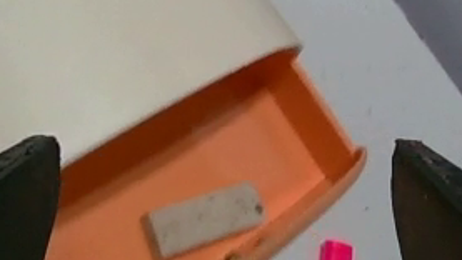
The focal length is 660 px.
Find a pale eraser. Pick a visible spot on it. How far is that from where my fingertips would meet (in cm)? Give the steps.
Where the fingertips would meet: pixel (222, 153), depth ≈ 14.9 cm
Pale eraser: pixel (204, 219), depth ≈ 29.1 cm
Forward = object depth − fingertip depth = 29.1 − 14.9 = 14.2 cm
Right of the fingertips ≈ -1.3 cm
Down from the fingertips ≈ 4.5 cm
Total distance = √(forward² + right² + down²) = √(14.2² + (-1.3)² + 4.5²) = 15.0 cm
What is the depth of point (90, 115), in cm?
21.4
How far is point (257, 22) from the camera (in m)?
0.269
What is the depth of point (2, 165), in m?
0.123
